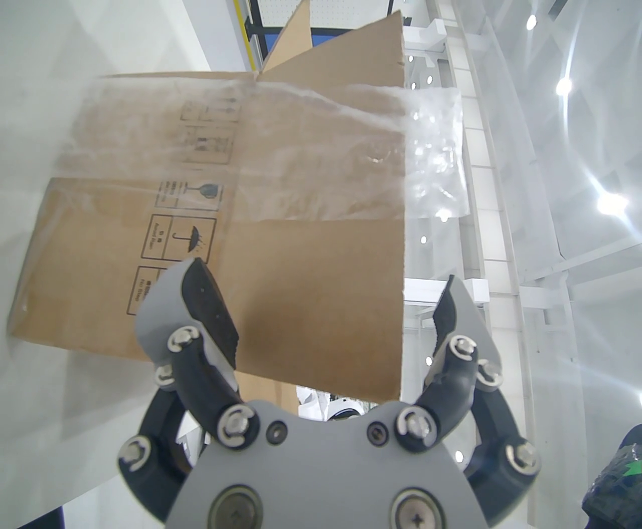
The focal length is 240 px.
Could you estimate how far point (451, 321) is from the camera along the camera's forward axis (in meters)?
0.096

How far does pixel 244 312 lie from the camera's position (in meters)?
0.139

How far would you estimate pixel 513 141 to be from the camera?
197.31 inches

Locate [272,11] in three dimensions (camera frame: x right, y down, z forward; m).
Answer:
(-0.435, -1.964, 1.729)

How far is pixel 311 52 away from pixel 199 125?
10.2 cm

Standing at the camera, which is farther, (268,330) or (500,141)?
(500,141)

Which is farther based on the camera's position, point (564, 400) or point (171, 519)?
point (564, 400)

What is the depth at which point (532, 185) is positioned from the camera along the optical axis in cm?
472.8

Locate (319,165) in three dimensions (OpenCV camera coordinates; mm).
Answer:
(-5, -59, 143)

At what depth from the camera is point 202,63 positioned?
0.361m

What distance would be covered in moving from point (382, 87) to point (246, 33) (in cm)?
253.7

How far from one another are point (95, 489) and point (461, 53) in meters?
8.312

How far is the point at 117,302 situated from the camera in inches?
5.96

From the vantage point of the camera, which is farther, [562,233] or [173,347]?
[562,233]

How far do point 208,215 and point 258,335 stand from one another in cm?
9.1

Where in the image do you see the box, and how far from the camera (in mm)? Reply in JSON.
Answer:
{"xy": [310, 211], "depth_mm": 138}

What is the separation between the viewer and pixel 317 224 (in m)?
0.135

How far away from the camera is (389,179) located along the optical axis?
4.98 inches
